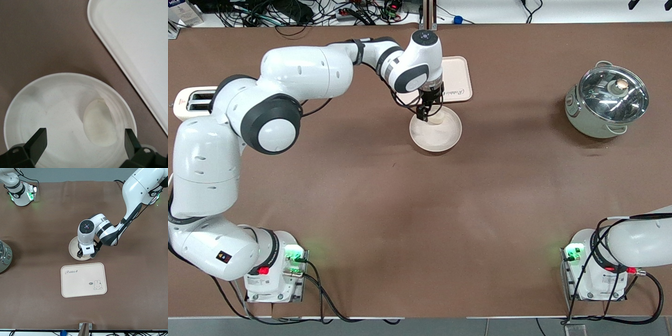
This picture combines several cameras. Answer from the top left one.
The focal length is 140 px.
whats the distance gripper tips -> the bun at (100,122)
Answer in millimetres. My estimate: 27mm.
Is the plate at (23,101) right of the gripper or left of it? Left, no doubt.
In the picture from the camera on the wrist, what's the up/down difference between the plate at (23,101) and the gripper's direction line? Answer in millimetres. Shift 35mm up to line up.
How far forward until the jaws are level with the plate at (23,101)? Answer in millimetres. The plate at (23,101): 39mm.
